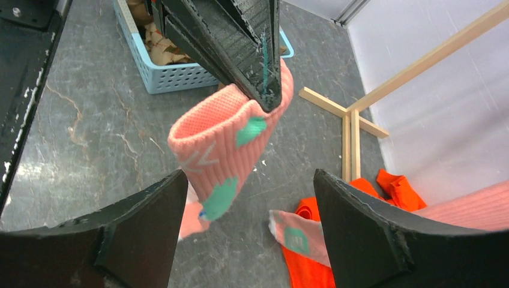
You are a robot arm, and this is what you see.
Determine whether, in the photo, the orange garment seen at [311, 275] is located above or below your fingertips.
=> below
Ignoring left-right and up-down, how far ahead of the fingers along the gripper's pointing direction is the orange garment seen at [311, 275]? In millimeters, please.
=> 22
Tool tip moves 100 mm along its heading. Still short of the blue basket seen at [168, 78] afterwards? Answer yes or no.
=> yes
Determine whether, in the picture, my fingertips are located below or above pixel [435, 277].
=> above
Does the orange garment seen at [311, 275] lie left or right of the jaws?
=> right
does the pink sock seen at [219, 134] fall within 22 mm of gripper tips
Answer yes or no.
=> no
